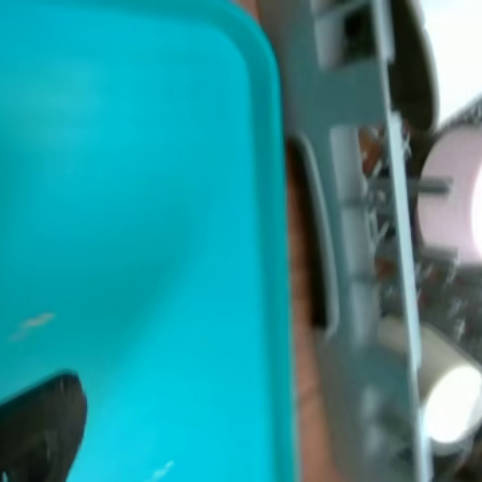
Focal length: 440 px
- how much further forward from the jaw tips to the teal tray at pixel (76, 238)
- 14.6 cm
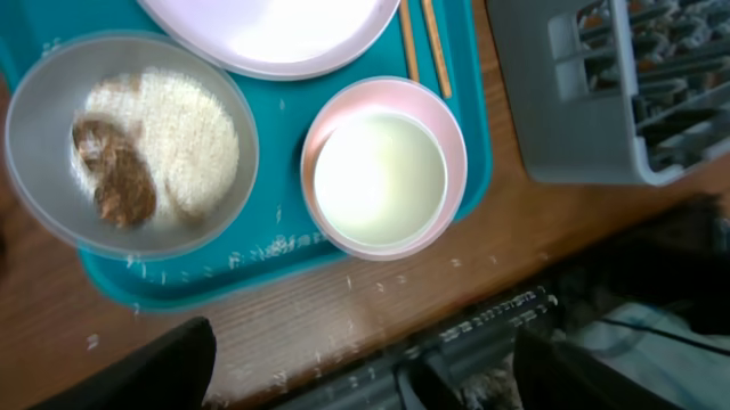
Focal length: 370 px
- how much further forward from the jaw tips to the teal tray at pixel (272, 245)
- 16.3 cm
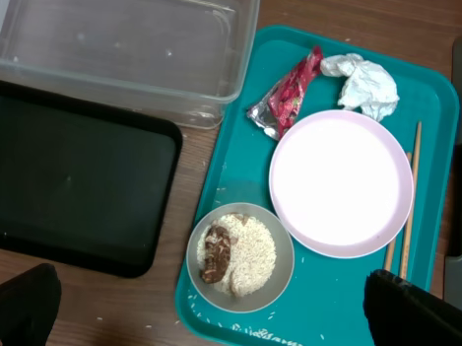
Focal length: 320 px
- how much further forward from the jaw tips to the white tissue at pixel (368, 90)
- 33.2 cm
